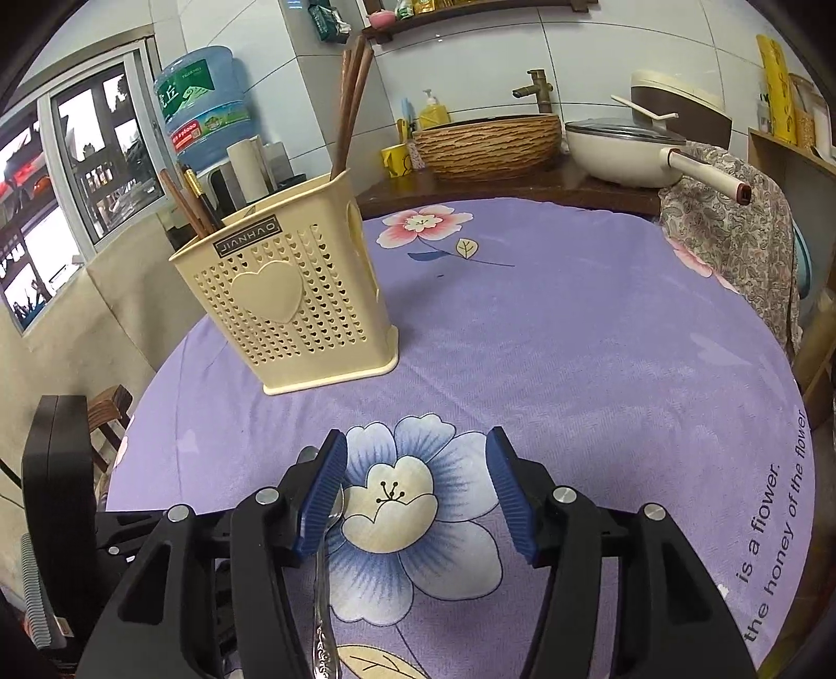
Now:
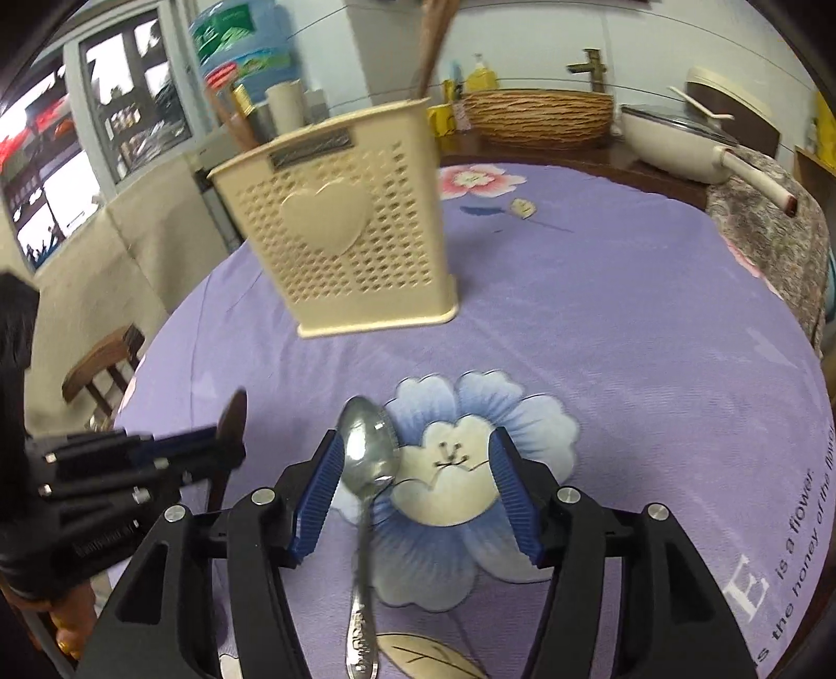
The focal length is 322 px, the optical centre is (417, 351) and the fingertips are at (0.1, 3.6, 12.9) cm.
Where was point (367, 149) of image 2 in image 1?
[292, 232]
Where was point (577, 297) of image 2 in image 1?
[511, 333]
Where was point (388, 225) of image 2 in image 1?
[321, 295]
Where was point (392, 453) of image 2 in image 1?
[341, 493]
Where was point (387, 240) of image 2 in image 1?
[323, 308]
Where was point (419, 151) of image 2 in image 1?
[336, 229]
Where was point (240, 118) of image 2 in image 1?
[192, 200]
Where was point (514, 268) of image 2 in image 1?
[455, 311]
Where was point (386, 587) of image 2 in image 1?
[341, 606]
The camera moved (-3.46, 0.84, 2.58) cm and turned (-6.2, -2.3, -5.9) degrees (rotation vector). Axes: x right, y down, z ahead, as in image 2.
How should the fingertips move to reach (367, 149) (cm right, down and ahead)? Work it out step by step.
In image 1: (292, 232)
Lens distortion: too large to triangulate
Depth by eye: about 14.4 cm
Right of the camera: about -2.6 cm
Down from the camera: about -10.7 cm
From the fingertips = (right, down, depth) - fingertips = (-2.6, -10.7, 14.4) - (0.1, 3.6, 12.9) = (-2.7, -14.3, 1.5) cm
Between the fingers? no
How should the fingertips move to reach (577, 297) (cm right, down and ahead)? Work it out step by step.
In image 1: (511, 333)
Lens distortion: too large to triangulate
Depth by eye: about 22.3 cm
Right of the camera: about 12.3 cm
Down from the camera: about -4.1 cm
From the fingertips = (right, down, depth) - fingertips = (12.3, -4.1, 22.3) - (0.1, 3.6, 12.9) = (12.2, -7.7, 9.4) cm
Between the fingers? no
